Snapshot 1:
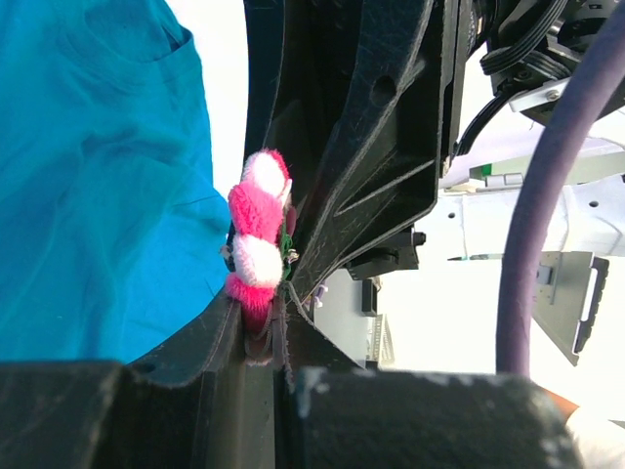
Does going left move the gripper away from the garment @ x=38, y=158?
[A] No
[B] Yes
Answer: A
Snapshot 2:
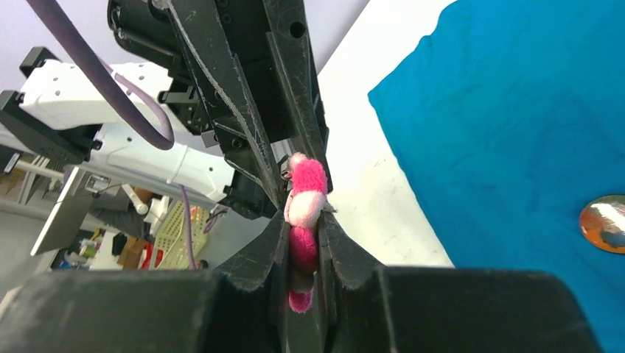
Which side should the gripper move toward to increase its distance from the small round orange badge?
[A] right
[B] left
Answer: B
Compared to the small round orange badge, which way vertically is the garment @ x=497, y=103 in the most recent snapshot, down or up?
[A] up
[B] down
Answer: A
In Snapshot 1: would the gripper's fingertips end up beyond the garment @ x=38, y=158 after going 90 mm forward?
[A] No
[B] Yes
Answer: B
